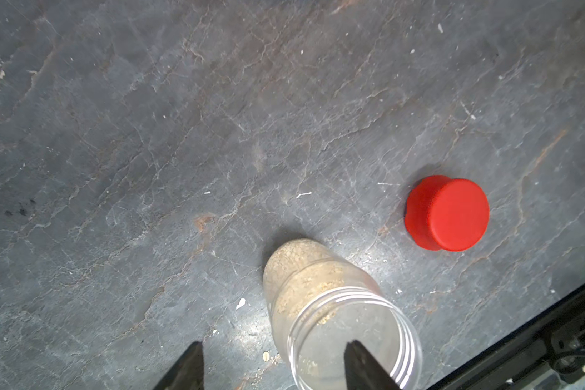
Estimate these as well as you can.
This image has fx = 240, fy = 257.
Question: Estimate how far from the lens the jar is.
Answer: 12.0 centimetres

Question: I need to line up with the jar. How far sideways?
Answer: right: 2.7 centimetres

